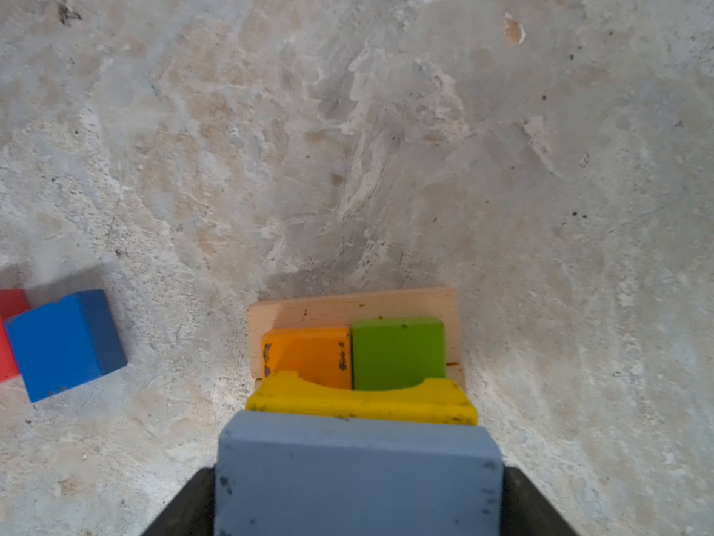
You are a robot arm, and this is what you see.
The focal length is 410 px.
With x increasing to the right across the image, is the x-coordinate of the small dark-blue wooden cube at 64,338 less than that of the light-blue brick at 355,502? yes
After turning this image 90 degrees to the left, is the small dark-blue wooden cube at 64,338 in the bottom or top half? bottom
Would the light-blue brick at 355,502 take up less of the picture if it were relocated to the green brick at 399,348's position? yes
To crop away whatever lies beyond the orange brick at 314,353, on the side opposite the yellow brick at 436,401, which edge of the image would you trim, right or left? left
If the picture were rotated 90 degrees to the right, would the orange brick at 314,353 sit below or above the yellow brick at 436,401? above
